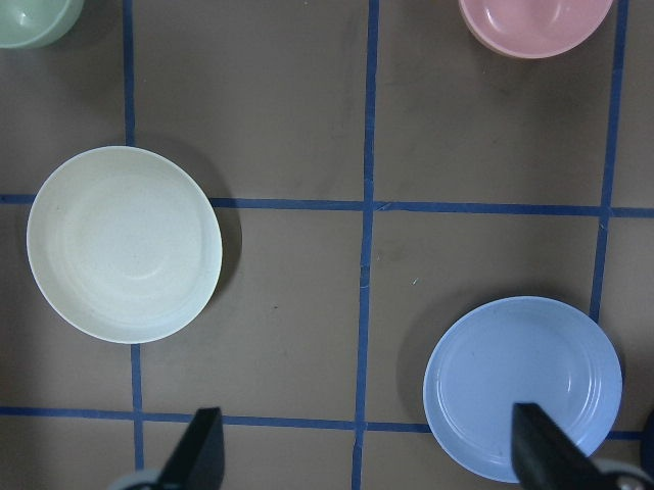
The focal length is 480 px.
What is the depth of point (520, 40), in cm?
44.7
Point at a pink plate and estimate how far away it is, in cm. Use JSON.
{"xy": [516, 28], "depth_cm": 45.0}
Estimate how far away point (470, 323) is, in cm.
49.1
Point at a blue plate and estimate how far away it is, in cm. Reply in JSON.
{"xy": [525, 347], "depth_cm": 49.7}
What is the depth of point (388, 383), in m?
0.512
